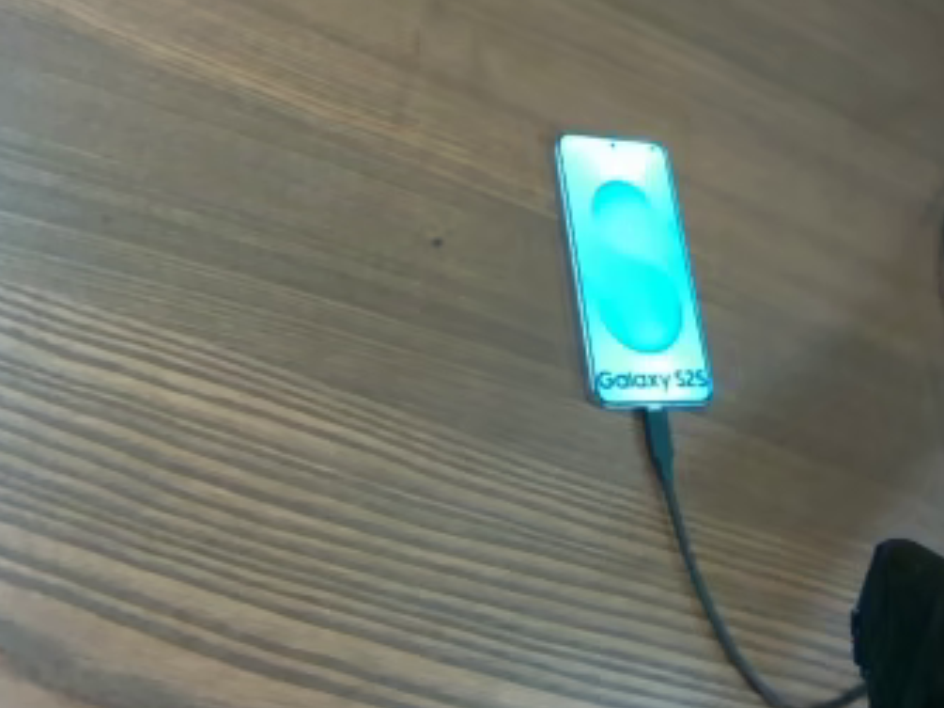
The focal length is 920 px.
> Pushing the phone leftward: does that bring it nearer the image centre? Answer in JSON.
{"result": "yes"}
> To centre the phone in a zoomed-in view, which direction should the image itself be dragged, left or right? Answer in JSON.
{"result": "left"}
